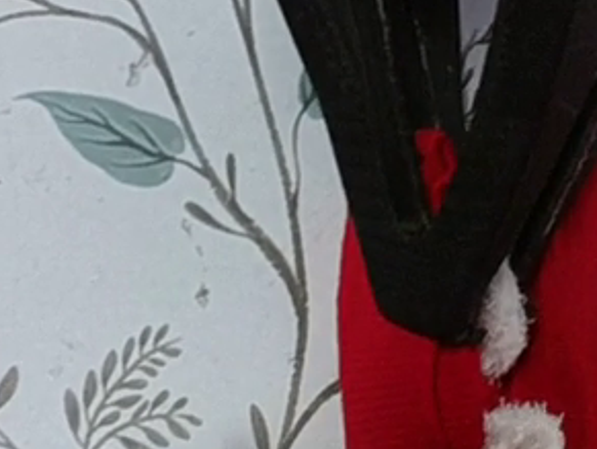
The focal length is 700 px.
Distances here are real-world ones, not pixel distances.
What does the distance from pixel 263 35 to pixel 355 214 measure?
0.050 metres

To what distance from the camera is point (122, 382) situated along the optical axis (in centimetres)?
11.1

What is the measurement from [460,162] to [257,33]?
0.208 feet

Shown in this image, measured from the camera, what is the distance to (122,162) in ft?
0.403

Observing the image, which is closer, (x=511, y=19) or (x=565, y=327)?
(x=511, y=19)

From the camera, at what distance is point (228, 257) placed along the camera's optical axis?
119mm

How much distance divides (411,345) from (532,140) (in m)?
0.041

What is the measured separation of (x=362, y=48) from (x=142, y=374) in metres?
0.062

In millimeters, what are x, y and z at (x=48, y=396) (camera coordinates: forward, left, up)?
(109, 41, -29)

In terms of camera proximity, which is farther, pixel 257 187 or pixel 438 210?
pixel 257 187

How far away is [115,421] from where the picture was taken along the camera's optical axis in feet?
0.356

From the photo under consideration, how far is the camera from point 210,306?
0.116m

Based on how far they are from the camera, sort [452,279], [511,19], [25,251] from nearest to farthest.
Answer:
[511,19] < [452,279] < [25,251]

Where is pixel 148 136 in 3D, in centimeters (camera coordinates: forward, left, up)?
(12.5, 2.7, 1.6)

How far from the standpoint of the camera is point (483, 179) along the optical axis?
8.4 cm

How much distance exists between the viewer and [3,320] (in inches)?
4.41

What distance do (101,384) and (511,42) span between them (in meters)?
0.082

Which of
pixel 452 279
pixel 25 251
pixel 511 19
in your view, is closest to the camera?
pixel 511 19

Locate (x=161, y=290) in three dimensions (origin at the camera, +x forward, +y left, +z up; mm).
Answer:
(116, 23, -11)

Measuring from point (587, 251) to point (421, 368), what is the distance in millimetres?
36

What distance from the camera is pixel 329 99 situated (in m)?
0.100

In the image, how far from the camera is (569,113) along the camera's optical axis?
0.078 metres

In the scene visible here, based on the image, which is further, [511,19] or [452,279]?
[452,279]
